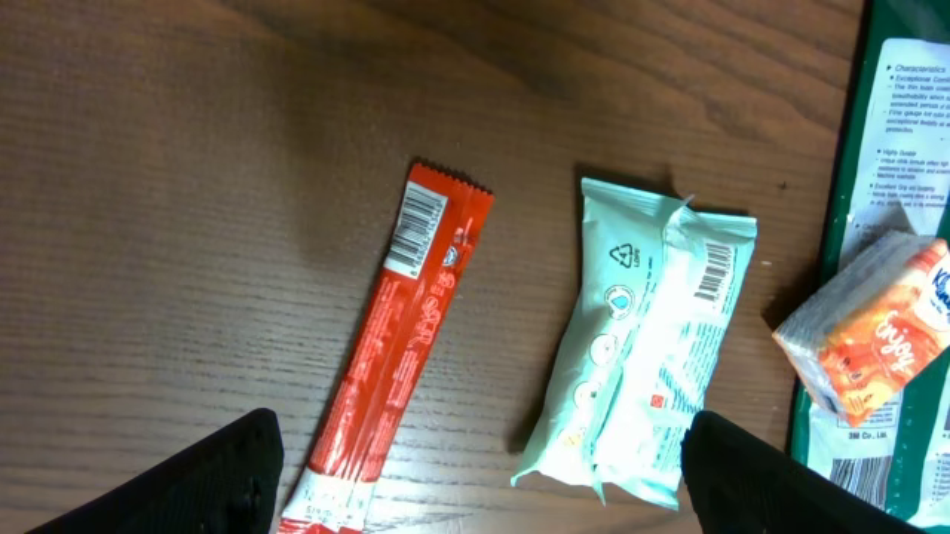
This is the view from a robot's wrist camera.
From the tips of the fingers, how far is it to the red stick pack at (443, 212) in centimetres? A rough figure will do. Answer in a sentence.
Measured from the fingertips, the red stick pack at (443, 212) is 10cm away.

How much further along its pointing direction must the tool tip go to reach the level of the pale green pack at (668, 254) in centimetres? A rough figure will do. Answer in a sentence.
To be level with the pale green pack at (668, 254), the gripper must still advance 10cm.

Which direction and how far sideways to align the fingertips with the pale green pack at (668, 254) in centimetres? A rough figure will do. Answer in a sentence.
The side-to-side move that centers the gripper on the pale green pack at (668, 254) is 7cm right.

